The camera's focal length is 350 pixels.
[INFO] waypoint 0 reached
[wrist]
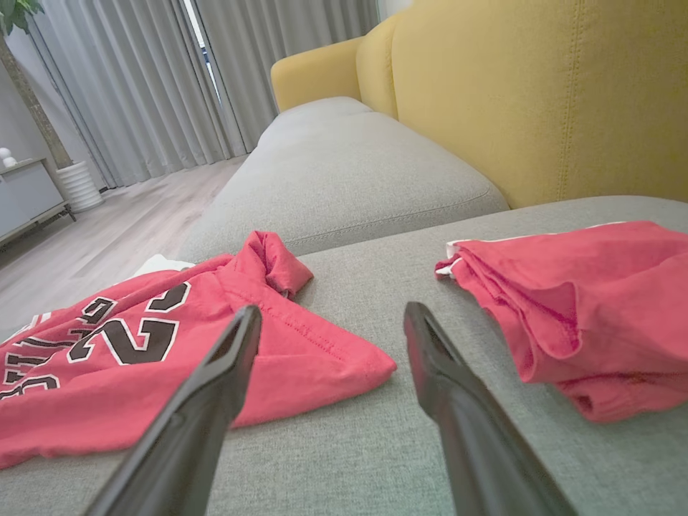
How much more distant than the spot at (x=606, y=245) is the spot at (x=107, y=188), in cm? by 325.1 cm
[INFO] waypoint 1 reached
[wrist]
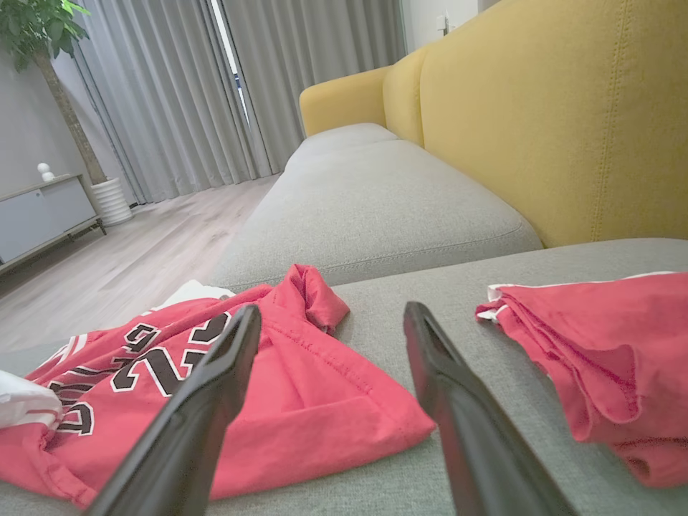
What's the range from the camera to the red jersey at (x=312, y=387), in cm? Approximately 22.0 cm.
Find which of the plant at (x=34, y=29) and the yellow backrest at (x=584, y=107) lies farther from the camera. I'd go with the plant.
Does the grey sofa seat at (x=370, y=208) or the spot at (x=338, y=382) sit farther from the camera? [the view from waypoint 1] The grey sofa seat at (x=370, y=208), by depth.
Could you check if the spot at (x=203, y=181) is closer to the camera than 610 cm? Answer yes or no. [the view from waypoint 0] Yes.
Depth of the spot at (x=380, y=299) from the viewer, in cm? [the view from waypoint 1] About 34.8 cm from the camera.
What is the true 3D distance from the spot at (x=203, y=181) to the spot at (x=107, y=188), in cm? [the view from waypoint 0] Approximately 146.5 cm.
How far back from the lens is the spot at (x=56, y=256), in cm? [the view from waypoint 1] Depth: 239.1 cm.
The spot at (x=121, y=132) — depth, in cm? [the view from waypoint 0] 329.7 cm, roughly.
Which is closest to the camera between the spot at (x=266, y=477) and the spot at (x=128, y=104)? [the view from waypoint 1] The spot at (x=266, y=477) is nearer.
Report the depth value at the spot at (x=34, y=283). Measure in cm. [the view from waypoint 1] Somewhere near 193.8 cm.
